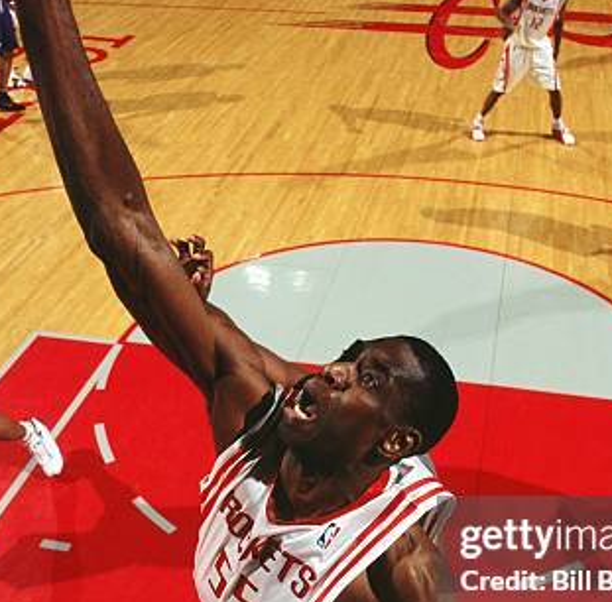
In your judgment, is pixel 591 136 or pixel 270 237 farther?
pixel 591 136

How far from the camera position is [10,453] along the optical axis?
15.5 feet

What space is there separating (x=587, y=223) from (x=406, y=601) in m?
5.42

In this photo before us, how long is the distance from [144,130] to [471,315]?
4.01 metres

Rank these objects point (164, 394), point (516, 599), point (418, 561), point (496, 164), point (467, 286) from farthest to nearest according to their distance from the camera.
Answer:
point (496, 164), point (467, 286), point (164, 394), point (516, 599), point (418, 561)

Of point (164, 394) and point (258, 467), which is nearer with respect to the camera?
point (258, 467)

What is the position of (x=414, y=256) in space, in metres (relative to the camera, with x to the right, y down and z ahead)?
(0.72, -0.29, 6.39)

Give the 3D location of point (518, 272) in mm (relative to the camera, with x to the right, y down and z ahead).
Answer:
(1379, -181, 6178)

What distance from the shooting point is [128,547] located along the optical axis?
414 centimetres

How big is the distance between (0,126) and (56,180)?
1365mm

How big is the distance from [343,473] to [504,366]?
3.38 meters

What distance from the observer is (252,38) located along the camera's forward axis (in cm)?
1118

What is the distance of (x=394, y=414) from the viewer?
194cm

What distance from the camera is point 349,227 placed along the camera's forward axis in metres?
6.81

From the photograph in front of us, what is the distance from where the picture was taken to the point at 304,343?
5.39 meters

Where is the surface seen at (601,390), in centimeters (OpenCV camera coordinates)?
(158, 48, 505)

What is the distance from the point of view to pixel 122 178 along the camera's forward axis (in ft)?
7.11

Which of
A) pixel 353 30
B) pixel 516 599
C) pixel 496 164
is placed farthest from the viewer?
pixel 353 30

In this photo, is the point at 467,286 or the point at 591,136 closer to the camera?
the point at 467,286

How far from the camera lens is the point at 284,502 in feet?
6.70

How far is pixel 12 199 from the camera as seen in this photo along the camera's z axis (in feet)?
23.7

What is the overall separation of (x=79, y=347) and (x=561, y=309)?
287 centimetres

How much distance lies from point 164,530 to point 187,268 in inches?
82.4
